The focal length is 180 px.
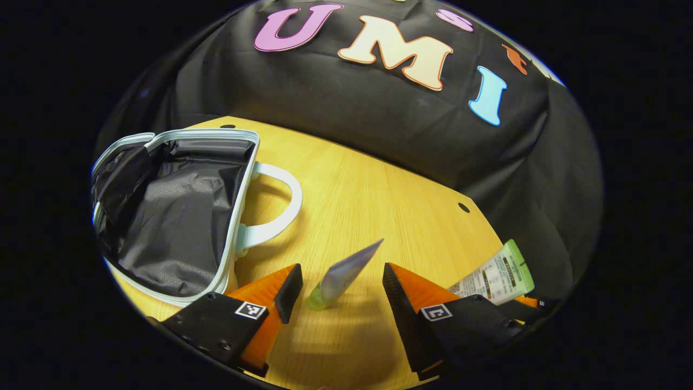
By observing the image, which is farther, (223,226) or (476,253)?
(476,253)

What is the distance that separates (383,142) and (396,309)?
501 millimetres

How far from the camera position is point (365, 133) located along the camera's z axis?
49.5cm

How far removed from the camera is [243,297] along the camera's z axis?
7.3cm

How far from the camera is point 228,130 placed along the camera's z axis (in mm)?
230

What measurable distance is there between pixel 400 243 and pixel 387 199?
127mm

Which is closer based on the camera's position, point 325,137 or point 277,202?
point 277,202

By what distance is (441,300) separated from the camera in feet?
0.24

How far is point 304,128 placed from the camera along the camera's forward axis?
51.7 centimetres

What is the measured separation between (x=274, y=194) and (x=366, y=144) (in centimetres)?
36.6

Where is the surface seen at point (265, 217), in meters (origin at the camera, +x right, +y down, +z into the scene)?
(-0.106, 0.030, 0.204)

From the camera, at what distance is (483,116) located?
374 mm

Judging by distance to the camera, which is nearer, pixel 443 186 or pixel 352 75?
pixel 352 75

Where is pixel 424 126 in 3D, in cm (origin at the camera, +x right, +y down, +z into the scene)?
(23.3, -24.1, 44.8)

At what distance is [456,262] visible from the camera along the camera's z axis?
0.24 m

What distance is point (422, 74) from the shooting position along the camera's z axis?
35.0cm

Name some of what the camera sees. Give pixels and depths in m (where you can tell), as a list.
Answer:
- suitcase (173, 216)
- small tube (344, 276)
- worktop (379, 189): 0.380 m

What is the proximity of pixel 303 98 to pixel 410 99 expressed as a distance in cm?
32.3
